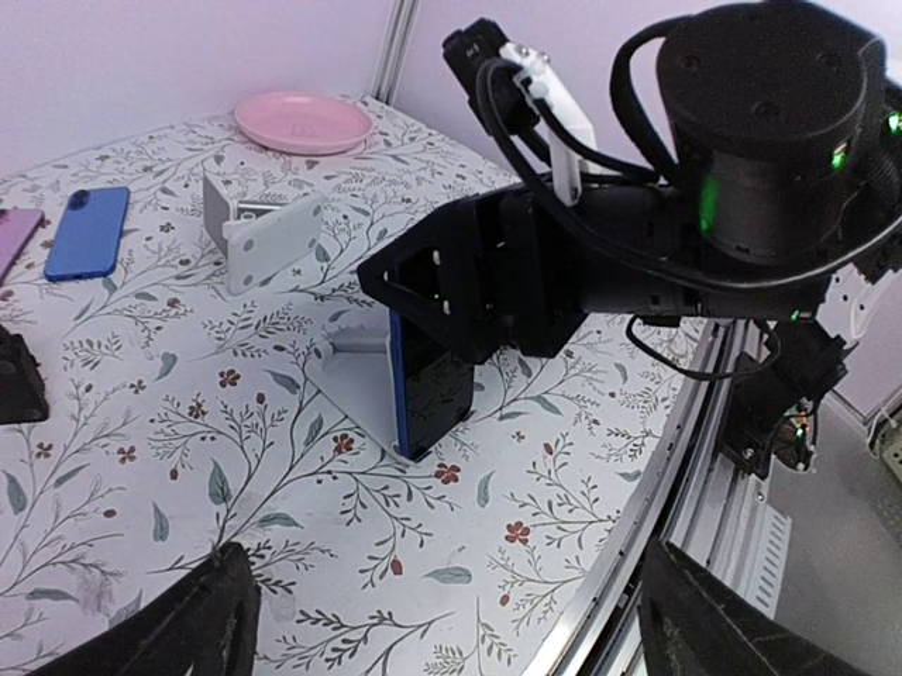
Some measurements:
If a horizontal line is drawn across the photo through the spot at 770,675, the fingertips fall above it.
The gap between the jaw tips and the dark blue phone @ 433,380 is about 19.7 cm.
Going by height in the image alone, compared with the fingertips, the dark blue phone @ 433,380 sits higher.
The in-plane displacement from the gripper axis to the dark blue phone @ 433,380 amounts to 0.9 cm left and 6.4 cm down.
